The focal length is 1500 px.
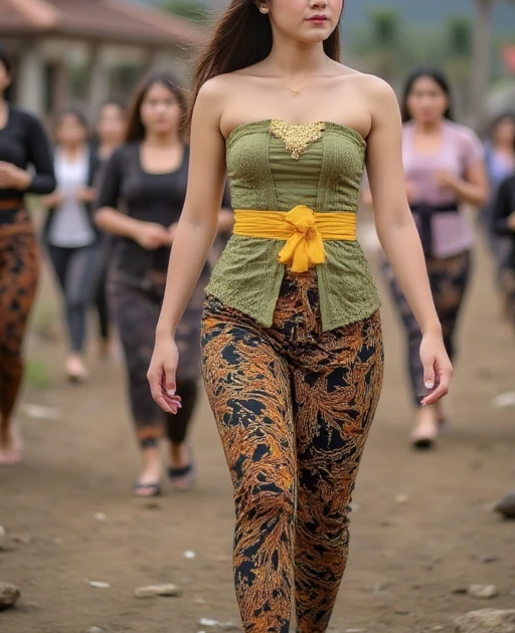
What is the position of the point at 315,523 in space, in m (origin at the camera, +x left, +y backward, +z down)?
(-0.17, -4.49, 0.62)

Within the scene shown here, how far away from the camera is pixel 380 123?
4.51 m

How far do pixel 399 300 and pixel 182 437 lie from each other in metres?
2.04

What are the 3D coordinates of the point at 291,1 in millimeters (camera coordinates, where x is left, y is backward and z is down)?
(-99, -4398, -930)

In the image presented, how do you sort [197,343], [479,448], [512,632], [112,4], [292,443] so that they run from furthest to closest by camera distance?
1. [112,4]
2. [479,448]
3. [197,343]
4. [512,632]
5. [292,443]

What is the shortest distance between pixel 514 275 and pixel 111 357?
5.12m

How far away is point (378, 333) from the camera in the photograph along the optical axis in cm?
452

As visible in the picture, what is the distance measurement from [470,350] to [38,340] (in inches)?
170

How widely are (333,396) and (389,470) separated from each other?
16.1 feet

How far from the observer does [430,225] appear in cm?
971

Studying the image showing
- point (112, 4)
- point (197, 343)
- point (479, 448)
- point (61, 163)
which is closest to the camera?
point (197, 343)

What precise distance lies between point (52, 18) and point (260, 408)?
27.8 meters

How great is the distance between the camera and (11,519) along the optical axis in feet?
24.6

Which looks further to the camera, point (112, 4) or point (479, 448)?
point (112, 4)

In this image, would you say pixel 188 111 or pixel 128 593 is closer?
pixel 188 111

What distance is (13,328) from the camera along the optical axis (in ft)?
27.1

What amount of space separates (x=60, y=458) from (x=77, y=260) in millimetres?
3221

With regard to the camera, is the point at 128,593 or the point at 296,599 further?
the point at 128,593

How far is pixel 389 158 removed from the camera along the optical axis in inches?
179

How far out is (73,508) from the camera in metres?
7.89

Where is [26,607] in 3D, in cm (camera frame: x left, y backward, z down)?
(91, -598, 115)

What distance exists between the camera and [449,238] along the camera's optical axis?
31.8ft

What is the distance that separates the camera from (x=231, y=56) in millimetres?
4628
